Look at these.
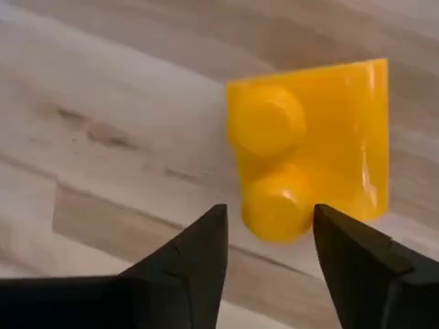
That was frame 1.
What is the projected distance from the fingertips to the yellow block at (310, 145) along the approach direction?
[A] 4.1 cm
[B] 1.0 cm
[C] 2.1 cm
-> B
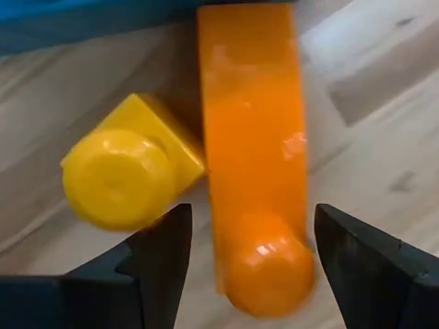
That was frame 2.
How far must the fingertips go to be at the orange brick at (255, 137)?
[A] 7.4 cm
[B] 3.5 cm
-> B
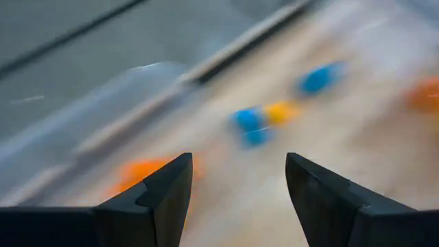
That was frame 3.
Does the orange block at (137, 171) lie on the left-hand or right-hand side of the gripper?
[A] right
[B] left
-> B
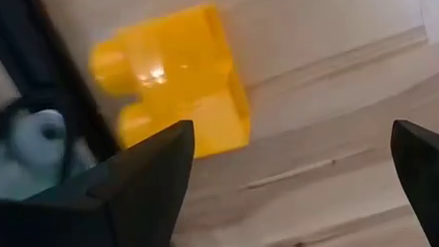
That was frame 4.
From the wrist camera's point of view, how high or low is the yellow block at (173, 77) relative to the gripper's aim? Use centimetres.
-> Up: 1.1 cm.
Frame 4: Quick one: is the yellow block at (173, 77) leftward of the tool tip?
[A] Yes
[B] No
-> A
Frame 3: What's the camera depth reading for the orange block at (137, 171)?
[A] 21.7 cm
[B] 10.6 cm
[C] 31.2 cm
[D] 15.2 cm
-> C
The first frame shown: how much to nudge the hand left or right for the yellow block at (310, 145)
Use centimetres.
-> Right: 1.3 cm.
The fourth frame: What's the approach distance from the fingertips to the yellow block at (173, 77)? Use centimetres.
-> 2.7 cm.
